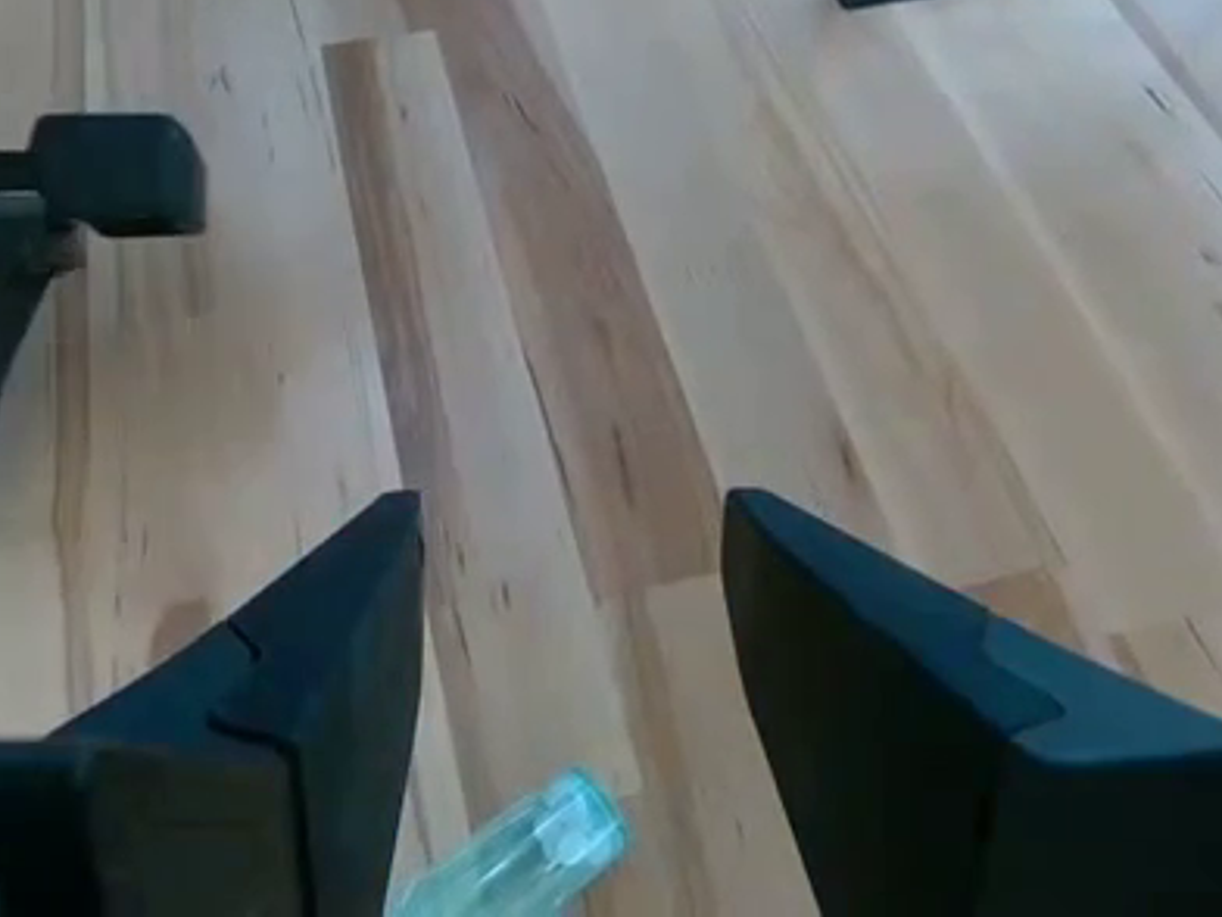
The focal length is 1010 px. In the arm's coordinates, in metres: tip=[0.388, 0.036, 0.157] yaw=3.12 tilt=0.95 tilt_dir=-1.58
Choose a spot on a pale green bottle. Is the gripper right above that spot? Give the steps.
Pale green bottle: pixel (506, 859)
Going straight down, the gripper lands at: (553, 794)
Gap right in the image ≈ -0.011 m
Gap up in the image ≈ -0.013 m
Image right, in the arm's axes = (cos(yaw), sin(yaw)) = (cos(3.12), sin(3.12)) = (-1.000, 0.022)
Image up, in the arm's axes = (-sin(yaw), cos(yaw)) = (-0.022, -1.000)
Move = gap right * image right + gap up * image up = -0.011 * (-1.000, 0.022) + (-0.013) * (-0.022, -1.000) = (0.011, 0.013) m
Target = tip + move = (0.388, 0.036) + (0.011, 0.013) = (0.399, 0.049) m
Distance to move = sqrt(0.011^2 + 0.013^2) = 0.017 m
Lined up (within 0.02 m)? 0.017 < 0.02, so yes
